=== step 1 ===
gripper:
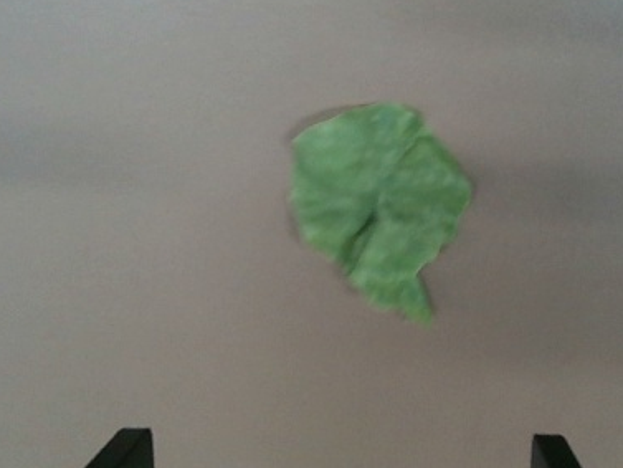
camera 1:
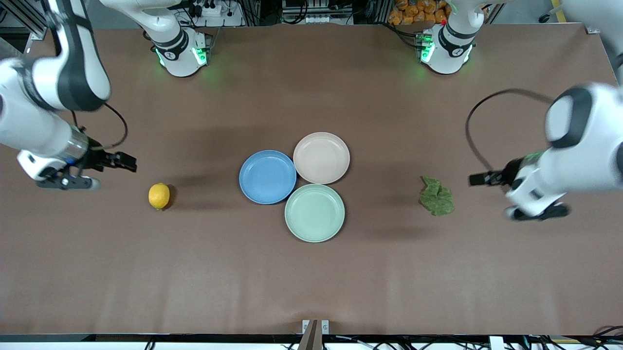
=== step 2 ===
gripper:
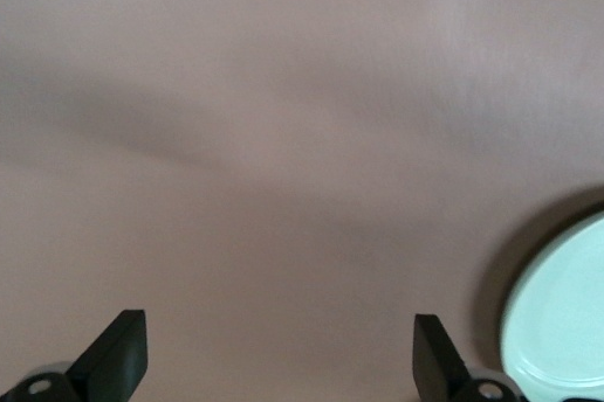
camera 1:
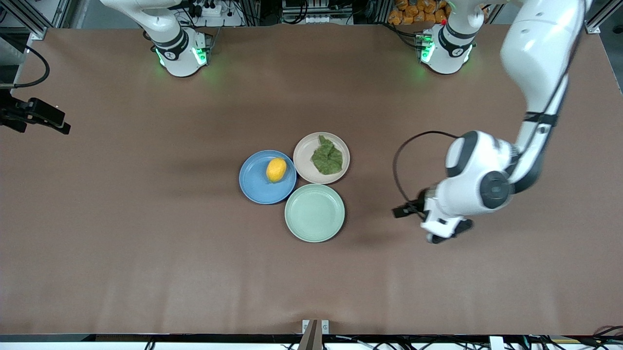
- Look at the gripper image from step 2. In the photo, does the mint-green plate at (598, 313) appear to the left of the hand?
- no
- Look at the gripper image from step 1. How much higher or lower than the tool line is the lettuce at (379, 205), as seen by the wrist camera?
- 0.052 m up
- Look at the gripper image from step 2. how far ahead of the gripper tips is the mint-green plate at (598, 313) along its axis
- 0.181 m
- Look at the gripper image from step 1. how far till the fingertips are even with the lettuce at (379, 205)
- 0.246 m
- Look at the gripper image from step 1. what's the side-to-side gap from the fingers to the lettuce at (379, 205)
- 0.007 m right
